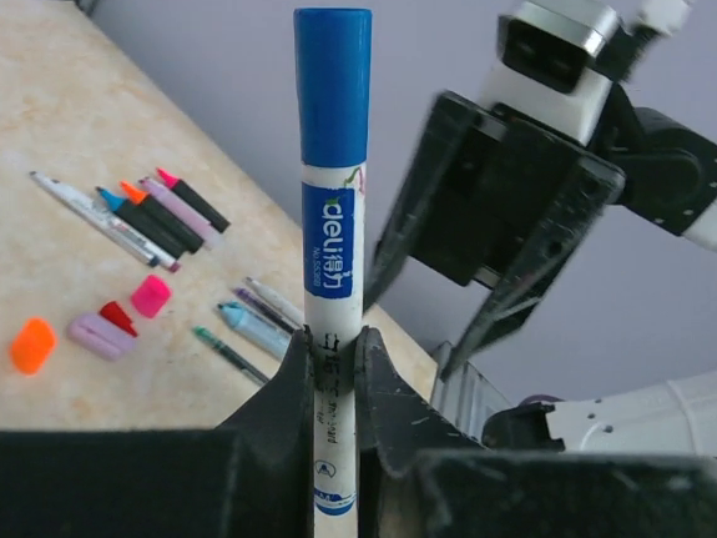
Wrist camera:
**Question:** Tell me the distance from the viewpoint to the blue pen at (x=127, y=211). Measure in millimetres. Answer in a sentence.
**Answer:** From the lens, the blue pen at (x=127, y=211) is about 505mm away.

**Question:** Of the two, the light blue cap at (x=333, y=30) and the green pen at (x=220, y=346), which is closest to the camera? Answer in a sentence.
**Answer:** For the light blue cap at (x=333, y=30) versus the green pen at (x=220, y=346), closer to the camera is the light blue cap.

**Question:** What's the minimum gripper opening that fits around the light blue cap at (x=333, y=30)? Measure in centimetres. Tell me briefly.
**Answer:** The light blue cap at (x=333, y=30) measures 1.4cm across.

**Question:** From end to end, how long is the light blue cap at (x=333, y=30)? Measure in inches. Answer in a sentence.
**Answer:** Based on the photo, the length of the light blue cap at (x=333, y=30) is estimated at 1.2in.

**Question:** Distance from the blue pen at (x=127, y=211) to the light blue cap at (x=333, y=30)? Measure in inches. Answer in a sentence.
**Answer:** The vector from the light blue cap at (x=333, y=30) to the blue pen at (x=127, y=211) has a length of 17.7in.

